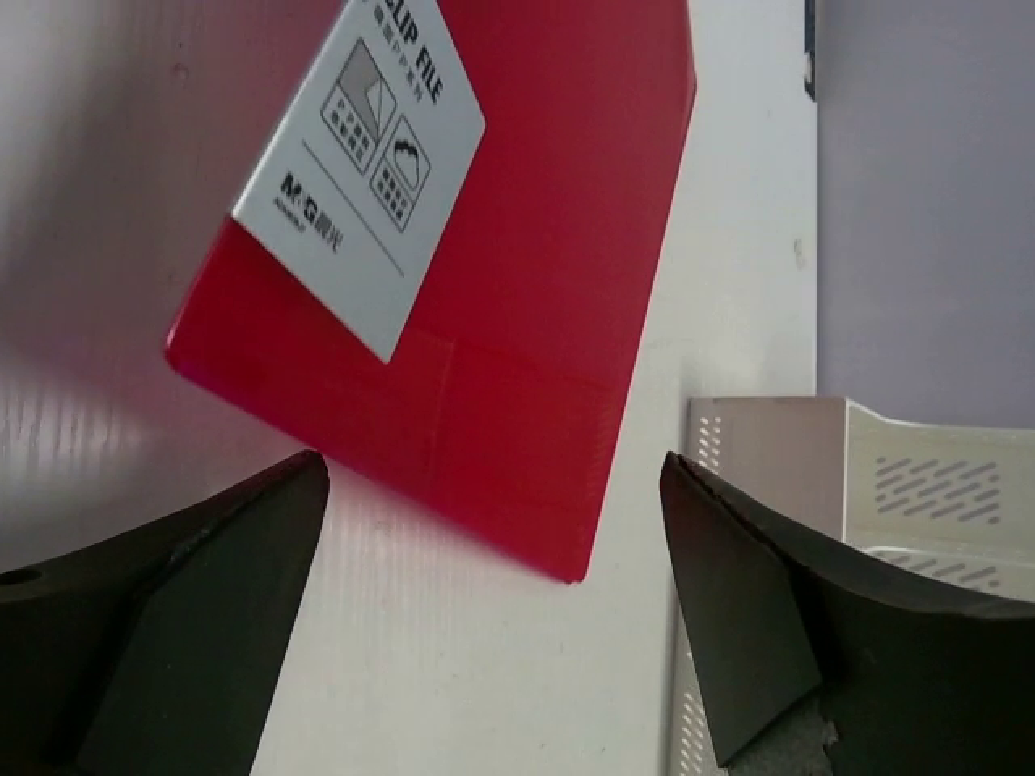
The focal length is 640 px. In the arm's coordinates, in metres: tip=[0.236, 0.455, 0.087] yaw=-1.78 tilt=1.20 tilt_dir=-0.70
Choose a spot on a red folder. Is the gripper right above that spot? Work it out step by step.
Red folder: at (490, 419)
Where the gripper would land: (331, 461)
Gap right in the image ~ 0.072 m
Gap up in the image ~ 0.016 m
Image right, in the arm's axes = (cos(yaw), sin(yaw)) = (cos(-1.78), sin(-1.78)) = (-0.208, -0.978)
Image up, in the arm's axes = (-sin(yaw), cos(yaw)) = (0.978, -0.208)
Move = gap right * image right + gap up * image up = 0.072 * (-0.208, -0.978) + 0.016 * (0.978, -0.208) = (0.001, -0.074) m
Goal = tip + move = (0.236, 0.455) + (0.001, -0.074) = (0.237, 0.381) m
Length of the move = sqrt(0.001**2 + (-0.074)**2) = 0.074 m
Lined up (within 0.02 m)? 0.074 >= 0.02, so no
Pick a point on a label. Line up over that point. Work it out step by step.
Label: at (358, 178)
Where the gripper would land: (331, 461)
Gap right in the image ~ -0.042 m, after correcting for the viewing angle (in raw pixels, the point is right of the landing spot)
Gap up in the image ~ 0.055 m
Image right, in the arm's axes = (cos(yaw), sin(yaw)) = (cos(-1.78), sin(-1.78)) = (-0.208, -0.978)
Image up, in the arm's axes = (-sin(yaw), cos(yaw)) = (0.978, -0.208)
Move = gap right * image right + gap up * image up = -0.042 * (-0.208, -0.978) + 0.055 * (0.978, -0.208) = (0.063, 0.030) m
Goal = tip + move = (0.236, 0.455) + (0.063, 0.030) = (0.299, 0.485) m
Length of the move = sqrt(0.063**2 + 0.030**2) = 0.070 m
Already lined up (within 0.02 m)? 0.070 >= 0.02, so no
